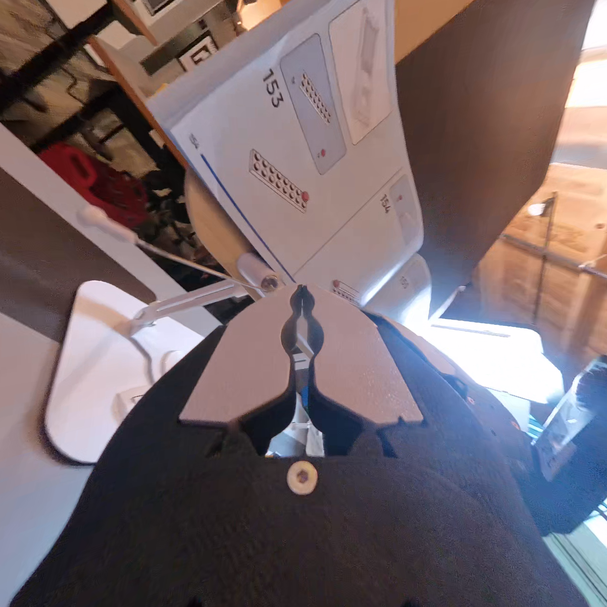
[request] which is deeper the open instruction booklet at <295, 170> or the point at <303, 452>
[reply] The point at <303, 452>
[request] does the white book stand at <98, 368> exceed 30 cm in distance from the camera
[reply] No
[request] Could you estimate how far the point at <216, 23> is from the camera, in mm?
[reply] 4319 mm
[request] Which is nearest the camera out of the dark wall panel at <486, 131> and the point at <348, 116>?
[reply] The point at <348, 116>
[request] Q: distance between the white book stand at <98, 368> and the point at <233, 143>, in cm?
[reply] 19.8 cm
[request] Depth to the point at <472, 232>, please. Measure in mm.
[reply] 293 mm
